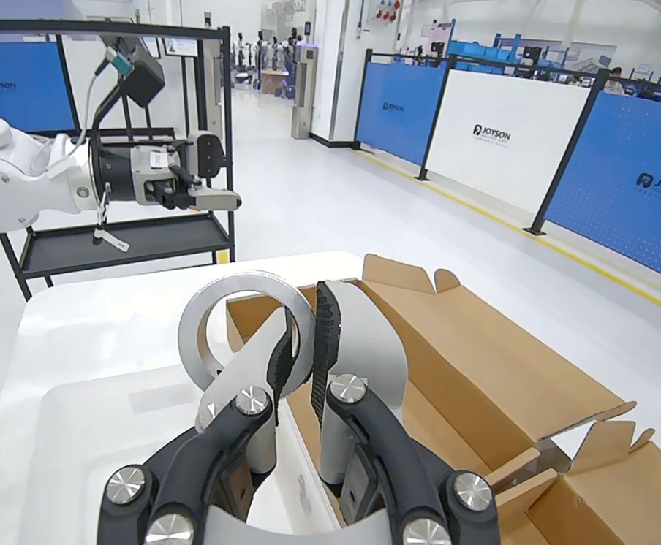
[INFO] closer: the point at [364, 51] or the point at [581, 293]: The point at [581, 293].
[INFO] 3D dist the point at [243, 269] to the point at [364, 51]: 8.9 feet.
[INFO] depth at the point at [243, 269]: 2.1 feet.
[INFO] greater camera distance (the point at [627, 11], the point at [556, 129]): The point at [627, 11].
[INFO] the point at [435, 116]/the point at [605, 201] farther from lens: The point at [435, 116].
